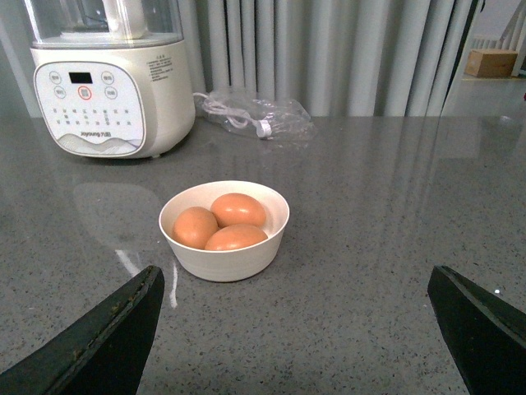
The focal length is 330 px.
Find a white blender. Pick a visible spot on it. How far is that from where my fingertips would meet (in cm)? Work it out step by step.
Where the fingertips would meet: pixel (289, 275), depth ≈ 10.0 cm
White blender: pixel (113, 88), depth ≈ 42.9 cm
Ahead = object depth − fingertip depth = 42.9 − 10.0 = 32.9 cm
Right of the fingertips ≈ -20.6 cm
Down from the fingertips ≈ -17.2 cm
Total distance = √(ahead² + right² + down²) = √(32.9² + (-20.6)² + (-17.2)²) = 42.5 cm
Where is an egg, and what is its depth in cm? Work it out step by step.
Location: (238, 236)
Edges: (205, 244), (261, 230)
Size in the image = √((261 − 205)² + (244 − 230)²) = 58 px
Actual size ≈ 4.9 cm
Depth = focal length × actual size / size in the image = 330 × 4.9 / 58 = 27.9 cm
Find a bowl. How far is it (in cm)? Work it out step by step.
Location: (222, 267)
Edges: (161, 231), (283, 231)
Size in the image = 283 − 161 = 122 px
Actual size ≈ 10.5 cm
Depth = focal length × actual size / size in the image = 330 × 10.5 / 122 = 28.4 cm
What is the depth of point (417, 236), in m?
0.340
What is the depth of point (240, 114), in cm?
64.8
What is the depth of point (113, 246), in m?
0.333
